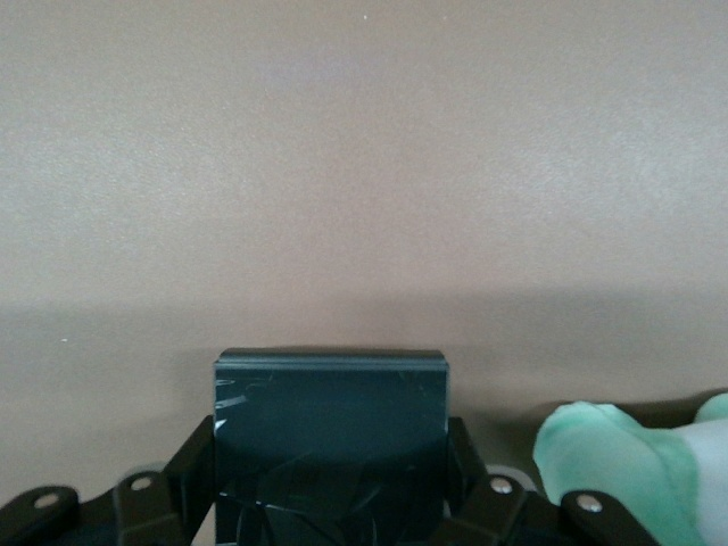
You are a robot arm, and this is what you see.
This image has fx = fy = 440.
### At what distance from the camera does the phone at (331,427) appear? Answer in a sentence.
The camera is separated from the phone at (331,427) by 5.4 in.

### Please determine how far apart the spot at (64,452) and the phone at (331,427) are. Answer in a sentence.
A string stretched from the spot at (64,452) to the phone at (331,427) would measure 4.5 in.

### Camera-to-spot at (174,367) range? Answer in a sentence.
Seen from the camera, the spot at (174,367) lies at a depth of 6.6 in.

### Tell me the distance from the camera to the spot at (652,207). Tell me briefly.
The spot at (652,207) is at a depth of 6.7 in.

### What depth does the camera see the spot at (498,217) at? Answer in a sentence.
The camera sees the spot at (498,217) at a depth of 6.6 in.

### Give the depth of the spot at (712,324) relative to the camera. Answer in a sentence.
The camera is separated from the spot at (712,324) by 6.8 in.

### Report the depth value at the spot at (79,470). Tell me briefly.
The depth of the spot at (79,470) is 6.7 in.

